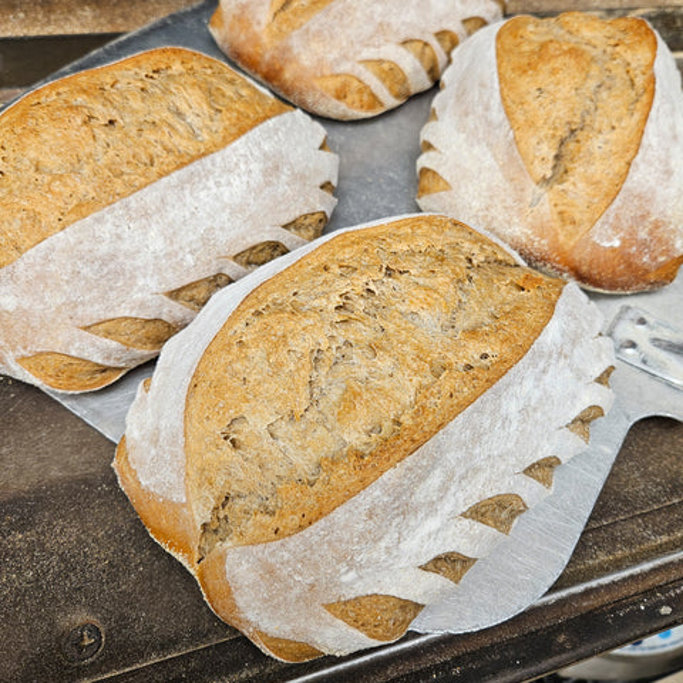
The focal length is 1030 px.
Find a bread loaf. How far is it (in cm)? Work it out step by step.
Location: (362, 429)
Edges: (174, 552), (575, 288)
Size in pixels = √((575 - 174)² + (552 - 288)²) = 480 px
Actual size ≈ 24.0 cm
Depth = focal length × actual size / size in pixels = 1030 × 24.0 / 480 = 51.5 cm
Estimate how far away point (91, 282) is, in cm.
55.8
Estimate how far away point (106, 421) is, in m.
0.588
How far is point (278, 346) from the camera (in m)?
0.517
